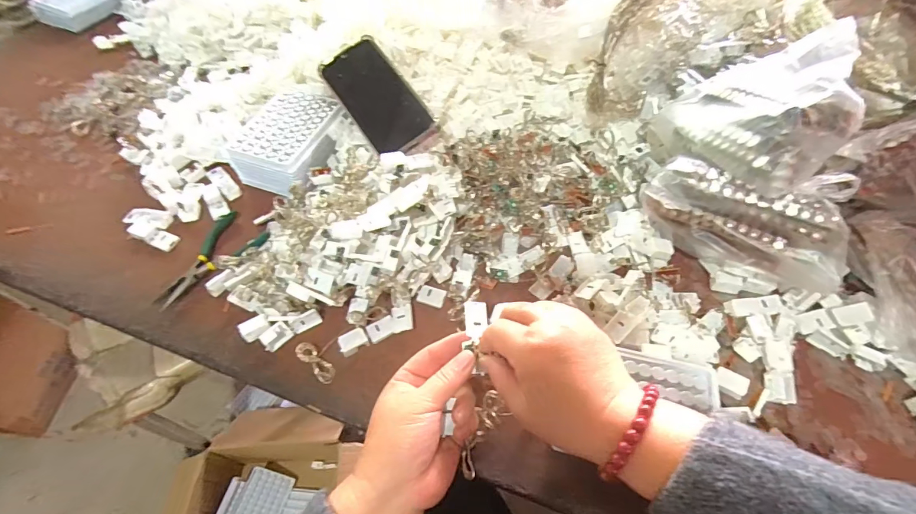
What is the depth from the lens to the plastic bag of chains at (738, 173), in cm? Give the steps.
Edges: (827, 24), (827, 293)
Real span across the line of sight ≈ 24.4 cm
Apparent span = 293 - 24 = 269 px
Focal length ≈ 420 px
Distance = focal length × real span / apparent span = 420 × 24.4 / 269 = 38.1 cm
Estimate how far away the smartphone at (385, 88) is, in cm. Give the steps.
Edges: (345, 49), (417, 147)
Real span across the line of sight ≈ 14.1 cm
Apparent span = √((417 - 345)² + (147 - 49)²) = 122 px
Distance = focal length × real span / apparent span = 420 × 14.1 / 122 = 48.5 cm
